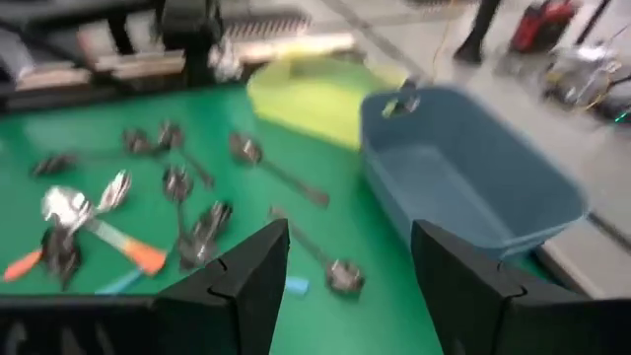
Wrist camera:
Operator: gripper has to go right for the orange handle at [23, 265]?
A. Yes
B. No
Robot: B. No
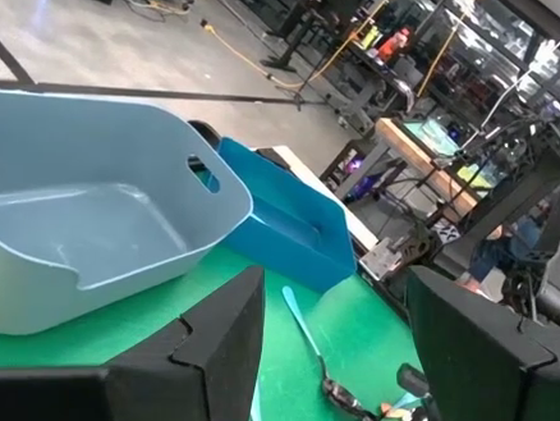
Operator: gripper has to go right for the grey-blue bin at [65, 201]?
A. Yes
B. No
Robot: B. No
